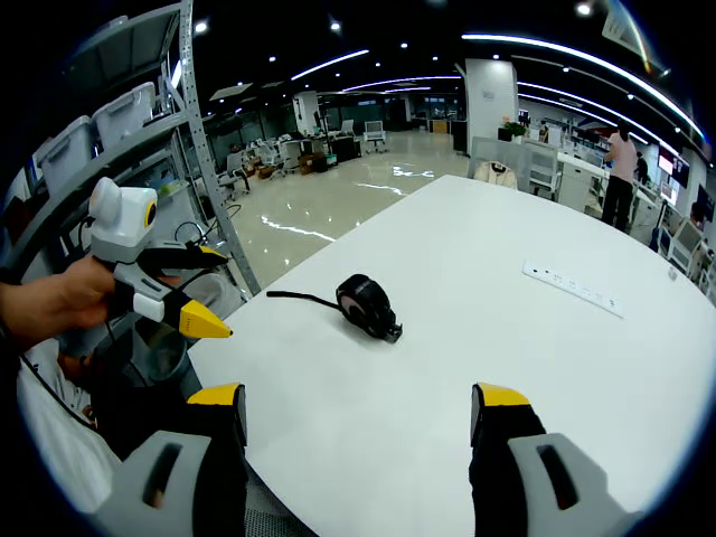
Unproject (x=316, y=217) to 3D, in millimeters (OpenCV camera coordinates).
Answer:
(-551, -688, 2720)

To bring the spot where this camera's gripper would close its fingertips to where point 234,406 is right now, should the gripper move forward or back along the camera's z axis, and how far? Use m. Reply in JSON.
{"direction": "back", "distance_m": 0.018}

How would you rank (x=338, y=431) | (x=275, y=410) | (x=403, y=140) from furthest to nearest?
(x=403, y=140)
(x=275, y=410)
(x=338, y=431)

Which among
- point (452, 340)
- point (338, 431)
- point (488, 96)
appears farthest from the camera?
point (488, 96)

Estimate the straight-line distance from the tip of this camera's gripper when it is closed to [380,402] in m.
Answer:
0.183

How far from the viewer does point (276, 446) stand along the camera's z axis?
0.232m

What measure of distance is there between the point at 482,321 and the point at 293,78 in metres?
6.802

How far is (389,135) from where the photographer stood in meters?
5.726

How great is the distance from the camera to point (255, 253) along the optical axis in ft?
7.425

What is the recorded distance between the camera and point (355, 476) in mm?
200

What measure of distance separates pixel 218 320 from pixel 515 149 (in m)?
1.738

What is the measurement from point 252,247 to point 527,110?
6763 millimetres

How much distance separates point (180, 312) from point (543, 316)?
0.515 meters

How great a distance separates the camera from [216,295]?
112.6cm

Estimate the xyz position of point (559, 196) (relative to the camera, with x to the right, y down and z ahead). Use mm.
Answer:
(2448, -984, 2057)

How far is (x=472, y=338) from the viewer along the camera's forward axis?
1.082ft

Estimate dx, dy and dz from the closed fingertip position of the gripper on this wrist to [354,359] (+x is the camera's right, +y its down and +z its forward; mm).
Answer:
(-16, 61, 207)

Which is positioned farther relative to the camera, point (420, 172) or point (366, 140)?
point (366, 140)

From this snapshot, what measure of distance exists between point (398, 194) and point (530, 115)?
4.814 meters

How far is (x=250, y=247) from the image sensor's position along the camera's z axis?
7.823 feet

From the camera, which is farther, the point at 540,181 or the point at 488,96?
the point at 488,96

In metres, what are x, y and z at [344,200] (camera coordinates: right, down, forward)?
(-0.243, -0.984, 3.010)

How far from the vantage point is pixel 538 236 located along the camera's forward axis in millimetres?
524

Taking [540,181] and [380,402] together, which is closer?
[380,402]

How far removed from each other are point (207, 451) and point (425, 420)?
25.3 cm

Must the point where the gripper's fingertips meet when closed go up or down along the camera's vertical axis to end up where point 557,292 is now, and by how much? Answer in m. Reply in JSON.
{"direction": "up", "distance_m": 0.027}

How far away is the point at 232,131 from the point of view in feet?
15.244
